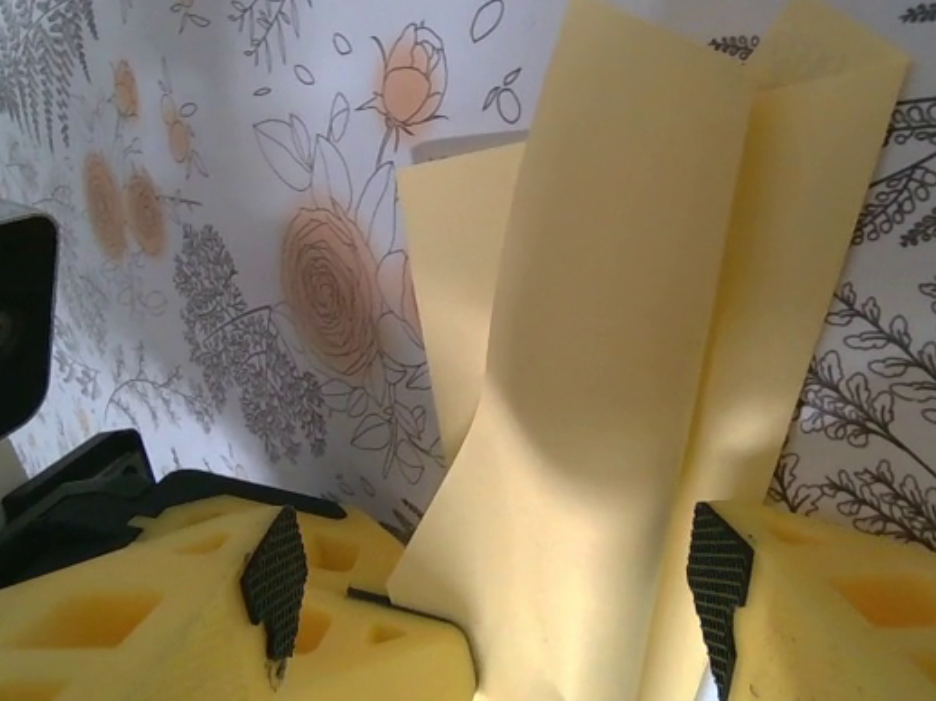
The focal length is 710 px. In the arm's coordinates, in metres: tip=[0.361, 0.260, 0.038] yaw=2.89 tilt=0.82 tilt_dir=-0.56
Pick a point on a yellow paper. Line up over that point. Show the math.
Yellow paper: at (533, 548)
Where the gripper would land: (581, 485)
Error right in the picture ~ -0.011 m
Error up in the picture ~ -0.015 m
Picture right, in the arm's axes = (cos(yaw), sin(yaw)) = (cos(2.89), sin(2.89)) = (-0.969, 0.249)
Picture up, in the arm's axes = (-sin(yaw), cos(yaw)) = (-0.249, -0.969)
Move = error right * picture right + error up * picture up = -0.011 * (-0.969, 0.249) + (-0.015) * (-0.249, -0.969) = (0.014, 0.012) m
Target = tip + move = (0.361, 0.260) + (0.014, 0.012) = (0.375, 0.272) m
Distance to move = sqrt(0.014**2 + 0.012**2) = 0.018 m
Lined up already (within 0.02 m)? 0.018 < 0.02, so yes
